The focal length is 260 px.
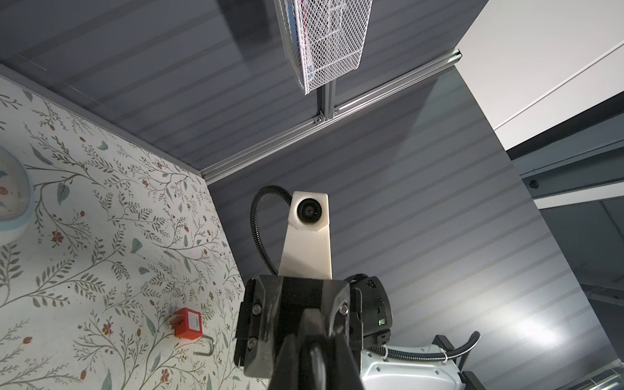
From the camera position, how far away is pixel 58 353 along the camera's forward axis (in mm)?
243

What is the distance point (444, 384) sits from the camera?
0.330 metres

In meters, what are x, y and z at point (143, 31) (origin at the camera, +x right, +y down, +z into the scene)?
(-0.248, -0.225, 0.385)

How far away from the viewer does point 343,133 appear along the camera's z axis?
87.9 cm

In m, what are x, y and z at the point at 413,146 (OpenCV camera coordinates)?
(0.337, -0.148, 0.859)

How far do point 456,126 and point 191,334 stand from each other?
3.011 ft

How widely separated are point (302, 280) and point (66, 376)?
0.250 metres

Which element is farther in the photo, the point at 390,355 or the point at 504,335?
the point at 504,335

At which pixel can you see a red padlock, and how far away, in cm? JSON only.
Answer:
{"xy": [187, 322], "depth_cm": 41.0}

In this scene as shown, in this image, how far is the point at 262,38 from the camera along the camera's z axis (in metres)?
0.489

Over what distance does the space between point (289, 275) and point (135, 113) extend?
50.2 centimetres

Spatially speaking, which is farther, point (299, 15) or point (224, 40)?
point (224, 40)

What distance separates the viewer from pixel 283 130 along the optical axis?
85.7cm

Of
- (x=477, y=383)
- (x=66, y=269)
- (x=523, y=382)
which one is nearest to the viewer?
(x=66, y=269)

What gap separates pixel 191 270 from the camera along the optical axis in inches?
20.75

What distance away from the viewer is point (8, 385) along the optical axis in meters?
0.201

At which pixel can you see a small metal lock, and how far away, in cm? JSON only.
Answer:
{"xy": [318, 374], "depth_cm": 7.5}

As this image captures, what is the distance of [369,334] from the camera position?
277 mm

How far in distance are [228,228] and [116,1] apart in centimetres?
61.6
